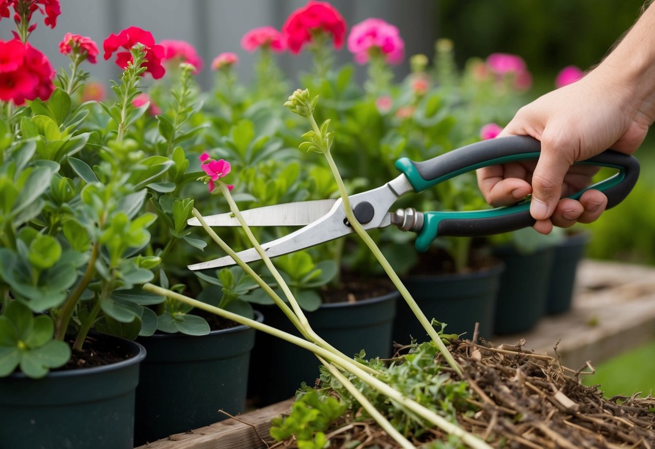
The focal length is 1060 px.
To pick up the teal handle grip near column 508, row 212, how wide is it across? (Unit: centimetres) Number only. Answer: 5.2
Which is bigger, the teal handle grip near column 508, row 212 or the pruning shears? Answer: pruning shears
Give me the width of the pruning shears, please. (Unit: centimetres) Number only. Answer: 5.3
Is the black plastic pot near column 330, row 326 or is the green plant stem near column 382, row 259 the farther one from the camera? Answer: black plastic pot
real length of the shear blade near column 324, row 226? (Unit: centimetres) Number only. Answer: 12.7
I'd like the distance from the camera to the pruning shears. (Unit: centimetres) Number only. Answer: 59.5
